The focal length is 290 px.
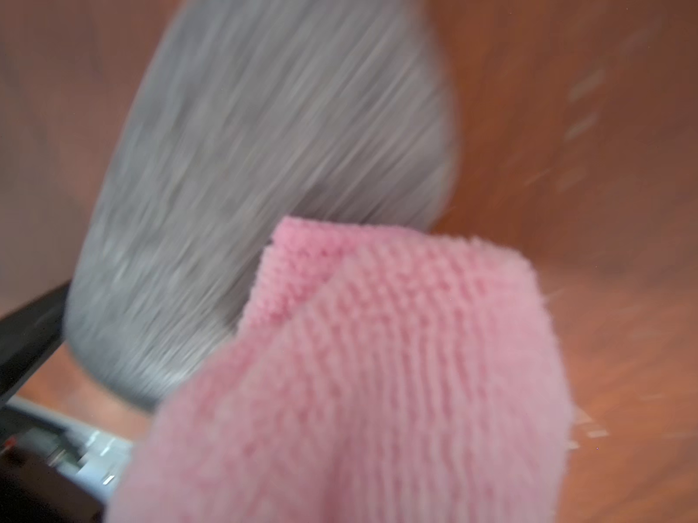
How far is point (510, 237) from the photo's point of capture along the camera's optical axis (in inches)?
3.04

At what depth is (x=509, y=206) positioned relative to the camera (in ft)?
0.240

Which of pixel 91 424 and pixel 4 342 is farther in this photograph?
pixel 91 424

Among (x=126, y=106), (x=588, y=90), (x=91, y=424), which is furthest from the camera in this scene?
(x=91, y=424)

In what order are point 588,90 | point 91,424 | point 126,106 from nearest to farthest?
point 588,90
point 126,106
point 91,424

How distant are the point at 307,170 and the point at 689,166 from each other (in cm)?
7.9

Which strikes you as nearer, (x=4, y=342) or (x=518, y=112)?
(x=518, y=112)

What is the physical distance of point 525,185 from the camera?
70 mm

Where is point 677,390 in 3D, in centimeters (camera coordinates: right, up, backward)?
(9.9, -3.6, -9.0)

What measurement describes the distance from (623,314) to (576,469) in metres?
0.078

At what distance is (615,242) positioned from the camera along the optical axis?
0.072 meters

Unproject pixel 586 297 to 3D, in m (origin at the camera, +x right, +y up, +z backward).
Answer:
(0.065, -0.009, -0.081)

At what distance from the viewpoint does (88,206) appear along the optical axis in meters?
0.104

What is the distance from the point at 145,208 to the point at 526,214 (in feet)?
0.331

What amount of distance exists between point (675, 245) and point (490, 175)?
4.5 cm

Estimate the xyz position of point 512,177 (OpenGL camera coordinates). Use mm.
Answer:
(38, 19, -69)

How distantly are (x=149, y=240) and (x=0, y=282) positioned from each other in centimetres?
13.7

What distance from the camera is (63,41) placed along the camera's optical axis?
0.252 ft

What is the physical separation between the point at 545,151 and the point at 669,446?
11.2 cm

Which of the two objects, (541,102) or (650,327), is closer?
(541,102)

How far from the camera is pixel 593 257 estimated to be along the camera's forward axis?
75mm

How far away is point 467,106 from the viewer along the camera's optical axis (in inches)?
2.51

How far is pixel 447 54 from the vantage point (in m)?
0.060
